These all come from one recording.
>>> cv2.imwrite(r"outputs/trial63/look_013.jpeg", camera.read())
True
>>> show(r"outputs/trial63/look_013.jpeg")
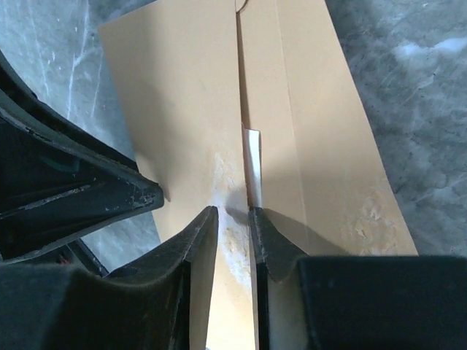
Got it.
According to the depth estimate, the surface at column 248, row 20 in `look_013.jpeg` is 116 mm from the camera.
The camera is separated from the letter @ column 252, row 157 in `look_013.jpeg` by 136 mm.
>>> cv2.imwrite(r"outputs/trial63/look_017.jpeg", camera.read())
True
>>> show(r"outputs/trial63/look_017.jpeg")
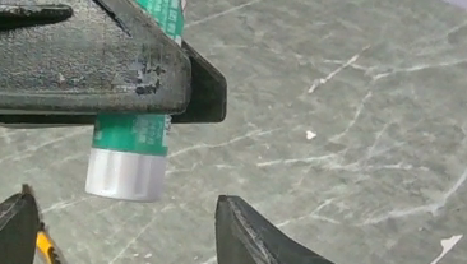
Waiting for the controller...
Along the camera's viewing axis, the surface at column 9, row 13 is 128 mm out.
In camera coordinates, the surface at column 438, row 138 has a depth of 609 mm.
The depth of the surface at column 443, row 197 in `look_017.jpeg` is 563 mm.
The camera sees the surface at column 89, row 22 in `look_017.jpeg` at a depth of 128 mm.
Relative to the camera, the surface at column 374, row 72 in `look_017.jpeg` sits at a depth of 685 mm.
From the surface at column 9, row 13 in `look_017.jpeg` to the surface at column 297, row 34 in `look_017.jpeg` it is 640 mm.
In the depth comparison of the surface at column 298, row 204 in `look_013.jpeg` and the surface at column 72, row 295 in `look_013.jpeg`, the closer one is the surface at column 72, row 295 in `look_013.jpeg`.
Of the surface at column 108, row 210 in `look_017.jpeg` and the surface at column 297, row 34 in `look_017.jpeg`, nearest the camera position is the surface at column 108, row 210 in `look_017.jpeg`.
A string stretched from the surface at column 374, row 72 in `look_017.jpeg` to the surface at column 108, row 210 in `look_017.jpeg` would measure 350 mm.
